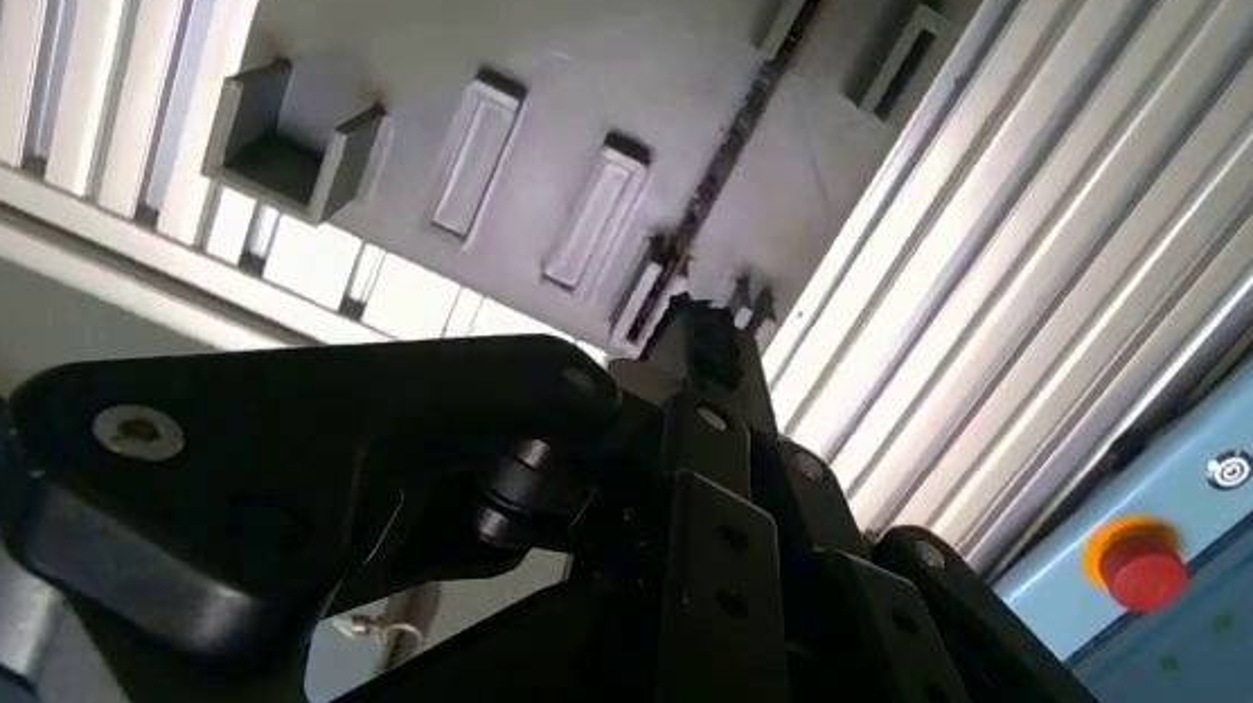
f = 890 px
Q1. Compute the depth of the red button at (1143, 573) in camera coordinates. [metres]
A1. Approx. 0.337 metres.

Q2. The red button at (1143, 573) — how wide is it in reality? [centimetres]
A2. Approx. 2.8 centimetres.

